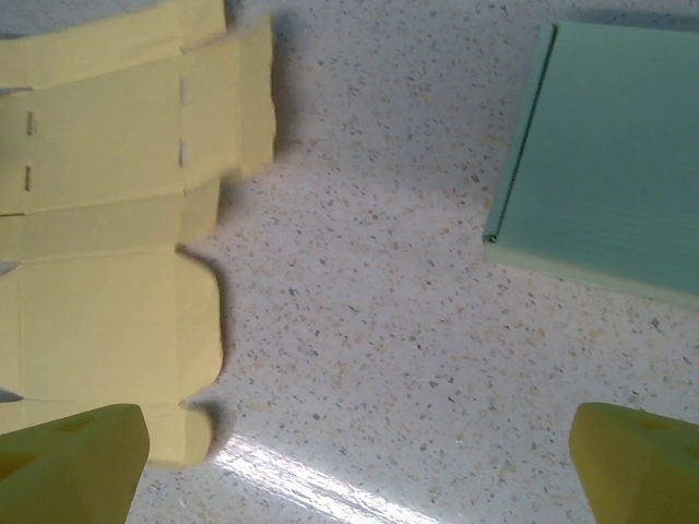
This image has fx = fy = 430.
Question: How far does the camera sit from the surface at [564, 328]? A rough figure will do.
Answer: 21 centimetres

Question: farther from camera: the surface at [603, 484] than the surface at [637, 118]?
Answer: no

Question: Is the surface at [443, 345] nearer than 44 centimetres to the camera or not?
Answer: yes

Question: Is the surface at [549, 377] or is the surface at [217, 438] the farther one from the camera?
Answer: the surface at [217, 438]

Question: Let me know the depth of the surface at [356, 30]. A rough figure will do.
Answer: 26 centimetres

Question: Can you estimate how far the surface at [356, 30] is from the surface at [443, 345]? A rough figure will do.
Answer: 20 centimetres

Question: Could you work out the distance between the surface at [603, 484] and the surface at [217, 438]? A rough figure will do.
Answer: 24 centimetres

